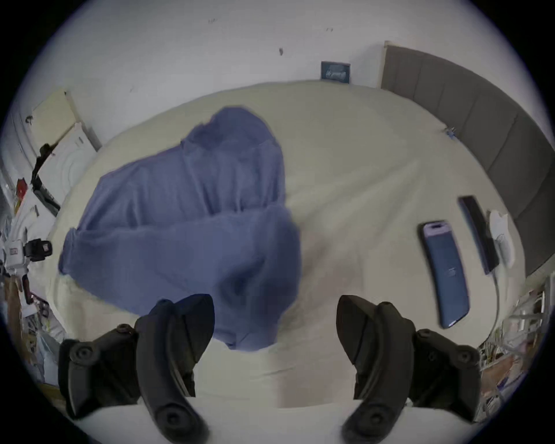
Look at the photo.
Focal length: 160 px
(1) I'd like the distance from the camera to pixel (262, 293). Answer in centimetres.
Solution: Around 15.4 cm
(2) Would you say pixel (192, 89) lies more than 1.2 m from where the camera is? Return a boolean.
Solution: False
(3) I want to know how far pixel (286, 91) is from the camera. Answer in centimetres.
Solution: Around 51.1 cm
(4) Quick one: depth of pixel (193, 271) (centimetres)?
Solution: Around 19.8 cm
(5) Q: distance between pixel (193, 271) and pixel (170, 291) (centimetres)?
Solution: Around 4.7 cm
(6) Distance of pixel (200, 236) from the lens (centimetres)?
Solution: Around 21.7 cm
